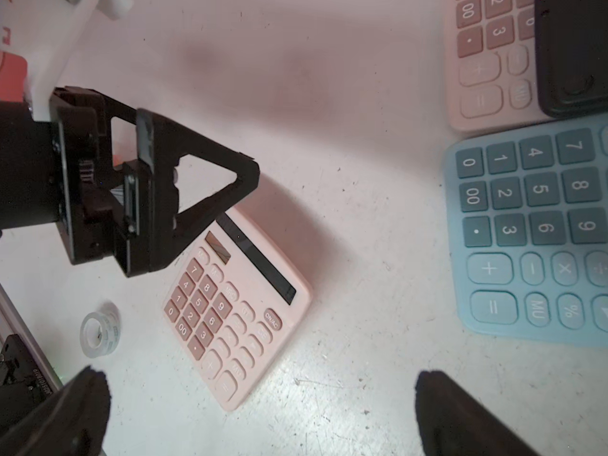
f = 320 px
What direction, left or right, puts the gripper in line with the pink calculator at column 237, row 308?
Answer:
Left.
What direction, left or right, puts the gripper in line with the blue calculator at column 568, row 230?
Answer:
Right.
If the hand keeps moving straight where it points, how far until the fingertips are level with the blue calculator at column 568, row 230 (centimeters)?
Answer:
About 9.7 cm.
How far to go forward till I'm level with the pink calculator at column 237, row 308 (centimeters)?
Answer:
About 14.9 cm.
